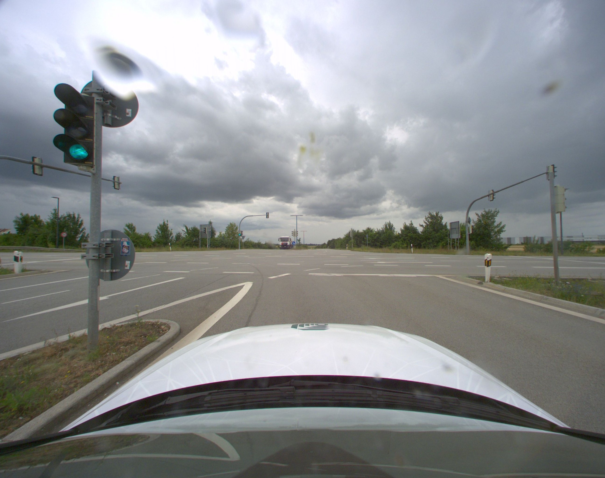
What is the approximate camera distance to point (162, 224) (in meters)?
39.5

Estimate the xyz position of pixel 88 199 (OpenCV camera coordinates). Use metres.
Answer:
(-2.94, -0.51, 3.04)

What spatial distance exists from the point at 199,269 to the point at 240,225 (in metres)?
29.9

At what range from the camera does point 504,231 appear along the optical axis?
3000 centimetres

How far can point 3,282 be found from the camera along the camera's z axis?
8.55 metres

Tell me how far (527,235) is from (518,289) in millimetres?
32772

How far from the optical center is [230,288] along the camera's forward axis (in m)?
7.05

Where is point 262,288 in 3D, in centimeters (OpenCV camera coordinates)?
(-141, 157, 711)

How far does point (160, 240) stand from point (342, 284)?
39839 mm

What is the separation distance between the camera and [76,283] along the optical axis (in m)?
8.06

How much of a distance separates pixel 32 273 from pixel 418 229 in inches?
1717

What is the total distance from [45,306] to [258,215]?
3549cm

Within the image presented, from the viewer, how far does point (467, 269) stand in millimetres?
11663

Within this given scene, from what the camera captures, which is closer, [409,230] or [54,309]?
[54,309]

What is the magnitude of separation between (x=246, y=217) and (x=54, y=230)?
91.9ft

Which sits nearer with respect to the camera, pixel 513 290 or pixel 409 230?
pixel 513 290

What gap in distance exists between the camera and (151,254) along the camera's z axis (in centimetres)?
2531

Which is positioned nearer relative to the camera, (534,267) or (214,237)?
(534,267)

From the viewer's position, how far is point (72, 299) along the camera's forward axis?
6030mm

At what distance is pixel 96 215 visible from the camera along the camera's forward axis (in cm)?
316

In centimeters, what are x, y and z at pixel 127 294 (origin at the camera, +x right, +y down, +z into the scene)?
(-514, 160, 650)

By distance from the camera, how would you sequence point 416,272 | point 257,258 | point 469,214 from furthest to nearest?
point 469,214, point 257,258, point 416,272

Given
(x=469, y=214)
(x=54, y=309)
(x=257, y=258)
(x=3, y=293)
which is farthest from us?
(x=469, y=214)
